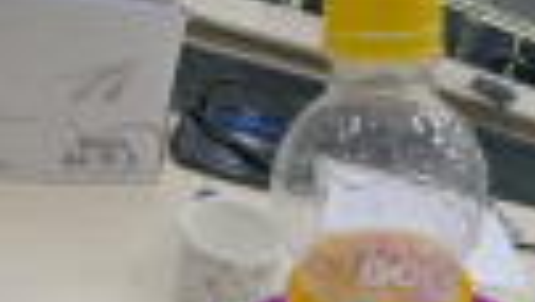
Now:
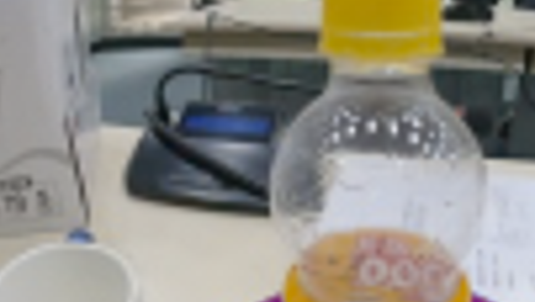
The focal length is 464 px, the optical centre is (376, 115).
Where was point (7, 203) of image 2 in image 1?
[99, 159]
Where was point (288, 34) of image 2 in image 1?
[229, 32]
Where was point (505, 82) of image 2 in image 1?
hidden
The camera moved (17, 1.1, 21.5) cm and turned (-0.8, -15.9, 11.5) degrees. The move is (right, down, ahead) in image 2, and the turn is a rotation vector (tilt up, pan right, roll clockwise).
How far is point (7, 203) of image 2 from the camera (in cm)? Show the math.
In image 1: (99, 159)
Lens distortion: too large to triangulate
Depth ≈ 30.9 cm
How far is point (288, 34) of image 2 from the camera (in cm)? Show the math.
In image 1: (229, 32)
Lens distortion: too large to triangulate
Depth ≈ 155.7 cm
